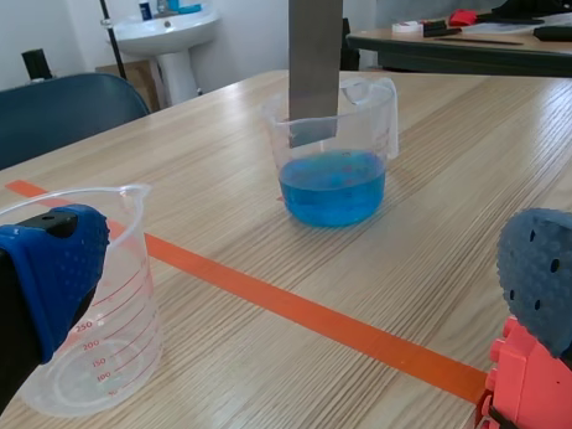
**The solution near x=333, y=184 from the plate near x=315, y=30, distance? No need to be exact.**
10 cm

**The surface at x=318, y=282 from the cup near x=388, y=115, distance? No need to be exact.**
12 cm

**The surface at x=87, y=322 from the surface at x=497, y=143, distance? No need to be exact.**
41 cm

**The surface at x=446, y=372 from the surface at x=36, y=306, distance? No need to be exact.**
19 cm

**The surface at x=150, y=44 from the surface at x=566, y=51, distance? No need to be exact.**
201 cm

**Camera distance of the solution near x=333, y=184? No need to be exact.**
34 cm

